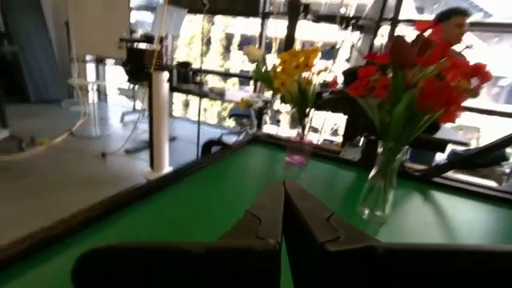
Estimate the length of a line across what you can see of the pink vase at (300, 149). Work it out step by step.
Physical size ≈ 6.3 cm
Endpoints: (287, 146), (310, 152)
Size in the image = √((310 − 287)² + (152 − 146)²) = 24 px
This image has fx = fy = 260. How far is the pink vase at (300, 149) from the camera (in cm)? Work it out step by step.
Depth = focal length × physical size / size in the image = 260 × 6.3 / 24 = 68.2 cm
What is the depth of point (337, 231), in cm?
6.3
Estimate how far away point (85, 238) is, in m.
0.340
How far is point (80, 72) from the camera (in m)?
3.836
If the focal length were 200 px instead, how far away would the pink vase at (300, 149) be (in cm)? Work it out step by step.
Depth = focal length × physical size / size in the image = 200 × 6.3 / 24 = 52.5 cm
